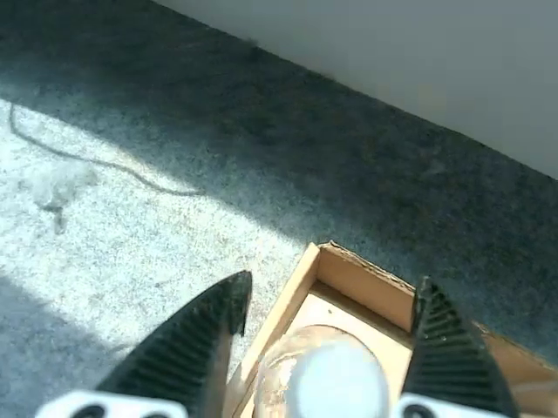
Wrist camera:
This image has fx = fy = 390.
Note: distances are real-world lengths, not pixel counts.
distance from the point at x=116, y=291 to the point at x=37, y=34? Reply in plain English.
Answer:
My estimate is 20.8cm.
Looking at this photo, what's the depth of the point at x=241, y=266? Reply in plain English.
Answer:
It's 21.9cm away.
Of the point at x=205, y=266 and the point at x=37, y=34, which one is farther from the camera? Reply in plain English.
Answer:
The point at x=37, y=34, it's more distant.
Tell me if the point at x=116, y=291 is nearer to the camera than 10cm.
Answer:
No
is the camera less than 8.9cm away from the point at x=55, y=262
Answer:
No
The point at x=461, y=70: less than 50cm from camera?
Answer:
Yes
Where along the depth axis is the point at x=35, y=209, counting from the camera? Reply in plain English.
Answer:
I'd say 22.4cm.
